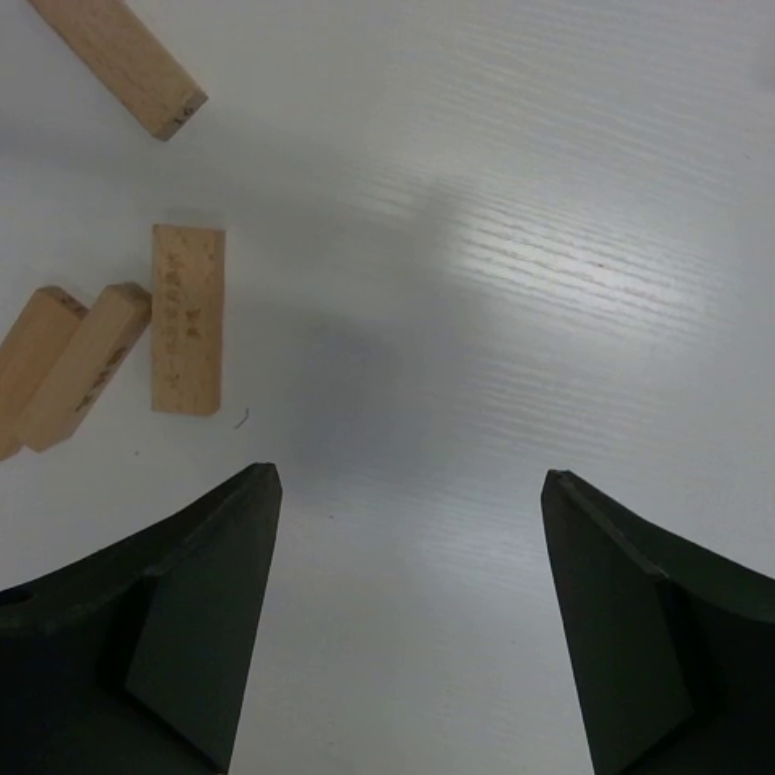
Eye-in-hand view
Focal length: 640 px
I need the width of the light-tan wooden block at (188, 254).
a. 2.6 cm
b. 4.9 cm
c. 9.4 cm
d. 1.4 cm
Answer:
a
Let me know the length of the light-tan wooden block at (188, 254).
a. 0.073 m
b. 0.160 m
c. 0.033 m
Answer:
a
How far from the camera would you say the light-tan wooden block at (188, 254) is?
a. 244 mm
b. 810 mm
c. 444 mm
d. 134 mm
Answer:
a
